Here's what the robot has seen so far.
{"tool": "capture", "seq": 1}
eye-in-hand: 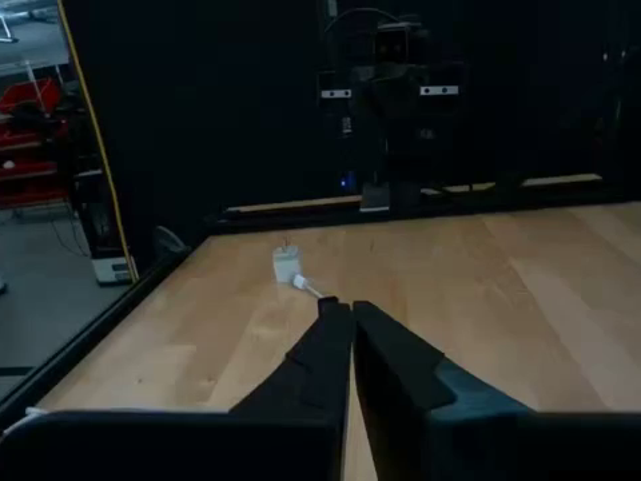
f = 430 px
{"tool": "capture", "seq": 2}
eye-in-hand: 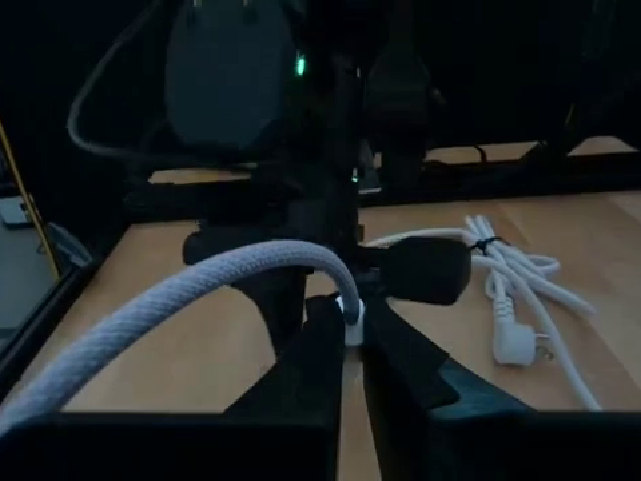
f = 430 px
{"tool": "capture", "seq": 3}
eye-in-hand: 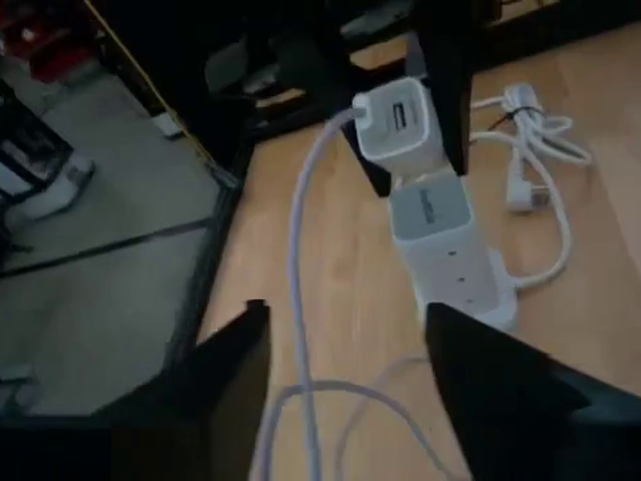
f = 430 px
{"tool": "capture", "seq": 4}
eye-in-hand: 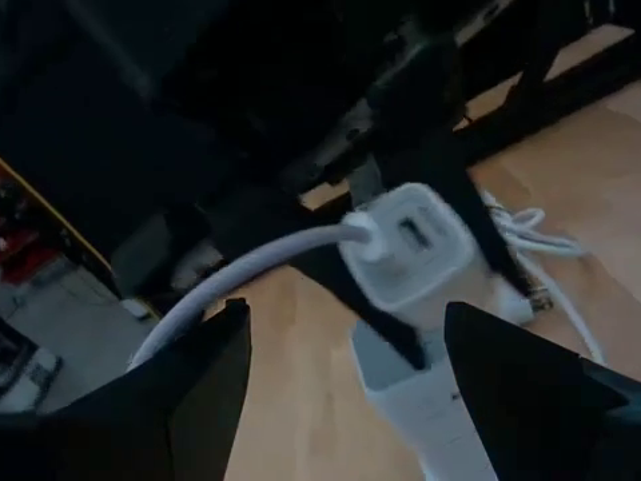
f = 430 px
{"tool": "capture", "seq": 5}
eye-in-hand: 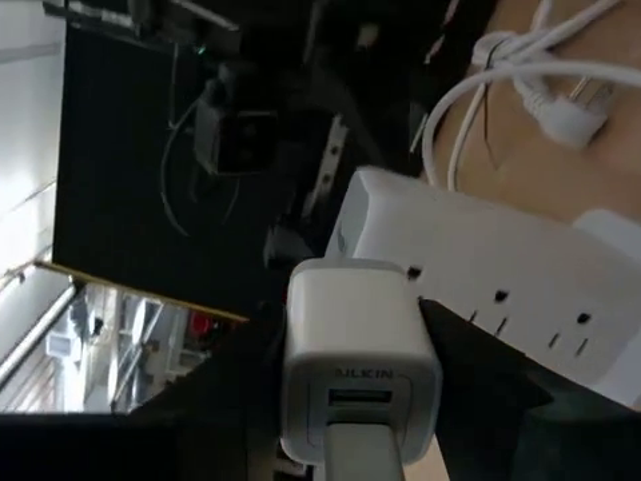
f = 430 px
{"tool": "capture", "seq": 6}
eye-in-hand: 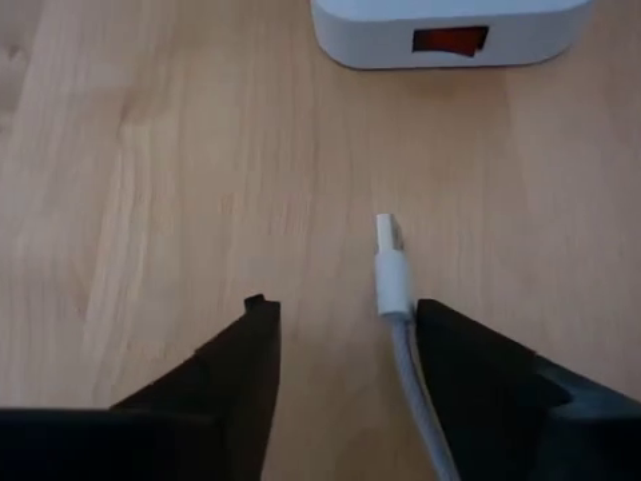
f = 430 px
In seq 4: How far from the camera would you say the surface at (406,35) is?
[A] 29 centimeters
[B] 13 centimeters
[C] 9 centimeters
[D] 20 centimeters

B

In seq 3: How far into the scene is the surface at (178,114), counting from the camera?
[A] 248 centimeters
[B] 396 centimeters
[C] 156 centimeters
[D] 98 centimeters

C

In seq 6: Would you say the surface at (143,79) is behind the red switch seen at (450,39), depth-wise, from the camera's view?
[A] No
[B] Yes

B

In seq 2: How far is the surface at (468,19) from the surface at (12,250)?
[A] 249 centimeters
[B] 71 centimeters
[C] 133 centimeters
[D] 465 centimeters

A

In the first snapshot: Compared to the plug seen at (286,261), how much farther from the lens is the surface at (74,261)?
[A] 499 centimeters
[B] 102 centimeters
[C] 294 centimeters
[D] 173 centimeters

C

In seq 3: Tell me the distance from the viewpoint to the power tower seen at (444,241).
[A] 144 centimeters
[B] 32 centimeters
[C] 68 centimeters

B

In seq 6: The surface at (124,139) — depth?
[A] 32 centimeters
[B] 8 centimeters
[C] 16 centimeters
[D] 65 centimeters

C

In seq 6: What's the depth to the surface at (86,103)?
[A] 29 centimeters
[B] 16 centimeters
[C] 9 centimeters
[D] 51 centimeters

B

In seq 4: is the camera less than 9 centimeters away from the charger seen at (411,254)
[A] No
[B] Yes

A

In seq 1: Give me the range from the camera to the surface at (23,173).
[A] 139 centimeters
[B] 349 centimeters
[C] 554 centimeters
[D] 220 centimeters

B

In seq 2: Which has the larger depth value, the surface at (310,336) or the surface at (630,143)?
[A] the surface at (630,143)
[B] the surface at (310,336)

A

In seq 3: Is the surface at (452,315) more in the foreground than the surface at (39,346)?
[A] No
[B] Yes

B

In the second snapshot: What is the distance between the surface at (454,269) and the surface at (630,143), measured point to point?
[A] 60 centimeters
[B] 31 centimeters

A

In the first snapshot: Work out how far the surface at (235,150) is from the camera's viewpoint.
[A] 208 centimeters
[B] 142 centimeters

B

